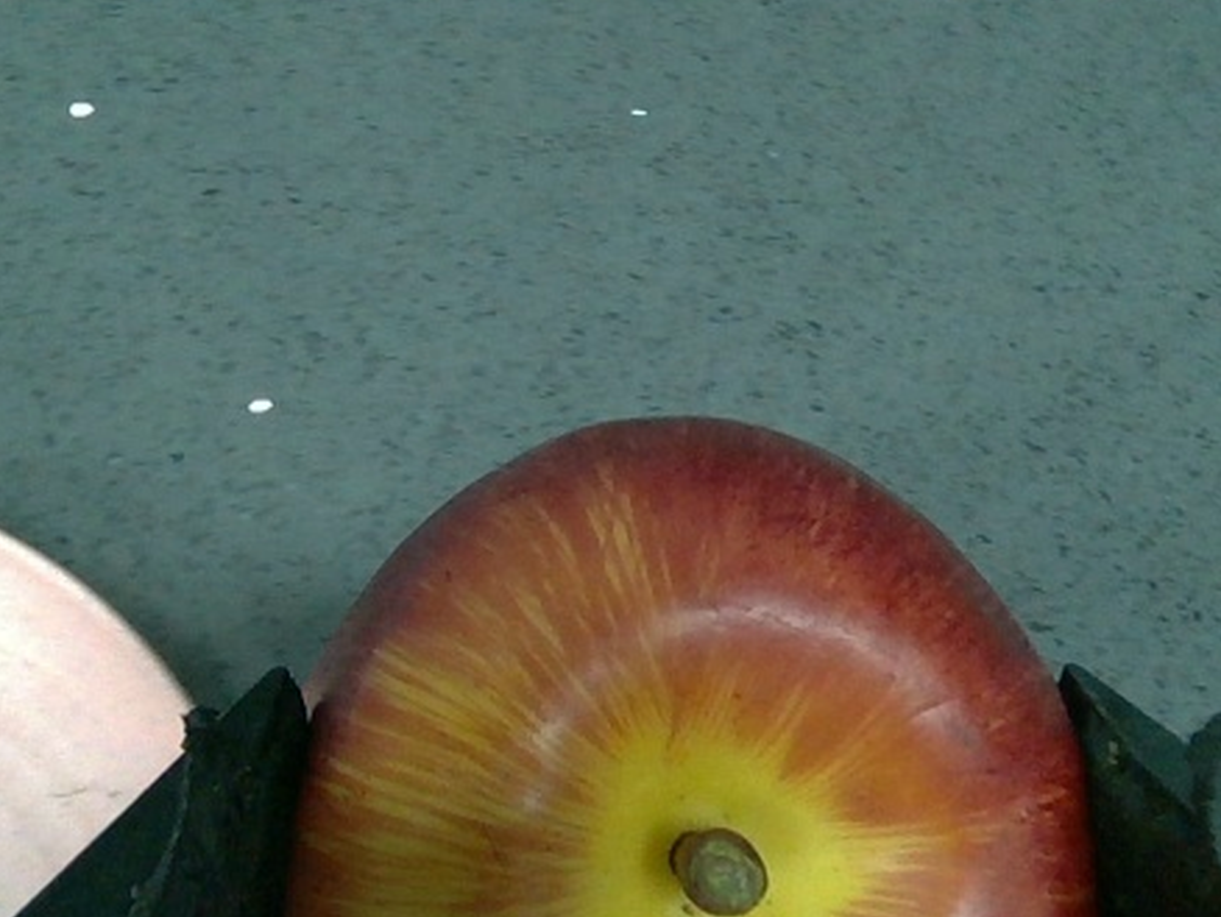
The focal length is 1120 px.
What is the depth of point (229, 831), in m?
0.077
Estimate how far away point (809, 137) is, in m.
0.327
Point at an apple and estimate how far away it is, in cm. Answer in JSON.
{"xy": [689, 801], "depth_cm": 8.3}
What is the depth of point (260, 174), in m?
0.296
